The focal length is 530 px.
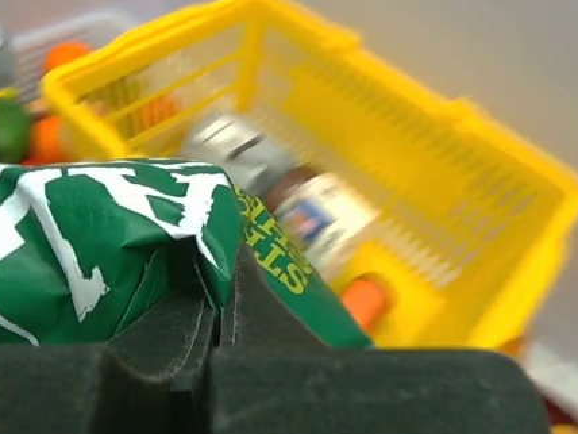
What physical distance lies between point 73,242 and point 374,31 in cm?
60.0

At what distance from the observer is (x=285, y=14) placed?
0.631m

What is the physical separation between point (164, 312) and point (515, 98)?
564 millimetres

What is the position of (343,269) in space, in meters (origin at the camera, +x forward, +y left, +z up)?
(0.669, -0.067, -0.065)

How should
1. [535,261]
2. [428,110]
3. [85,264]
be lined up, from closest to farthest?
[85,264], [535,261], [428,110]

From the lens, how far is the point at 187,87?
64.4cm

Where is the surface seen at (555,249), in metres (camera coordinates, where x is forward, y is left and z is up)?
(0.473, -0.228, -0.027)

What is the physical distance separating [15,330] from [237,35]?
619 millimetres

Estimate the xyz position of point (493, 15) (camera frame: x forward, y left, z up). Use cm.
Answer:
(54.2, -20.8, 20.5)

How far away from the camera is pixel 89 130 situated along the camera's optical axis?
452 mm

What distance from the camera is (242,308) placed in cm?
9.7

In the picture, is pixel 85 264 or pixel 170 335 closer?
pixel 170 335

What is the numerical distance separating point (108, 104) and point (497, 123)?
0.429m

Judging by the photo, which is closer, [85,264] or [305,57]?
[85,264]

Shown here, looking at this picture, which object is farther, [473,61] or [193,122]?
[193,122]

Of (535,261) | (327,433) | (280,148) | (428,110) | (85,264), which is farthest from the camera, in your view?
(280,148)

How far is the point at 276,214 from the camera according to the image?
0.627 m

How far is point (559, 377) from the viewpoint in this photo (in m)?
0.682

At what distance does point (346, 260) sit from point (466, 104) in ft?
0.743

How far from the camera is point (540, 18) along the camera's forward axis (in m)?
0.516

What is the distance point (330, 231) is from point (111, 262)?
20.01 inches

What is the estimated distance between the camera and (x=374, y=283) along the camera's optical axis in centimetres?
63.5

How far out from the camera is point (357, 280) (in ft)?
2.106
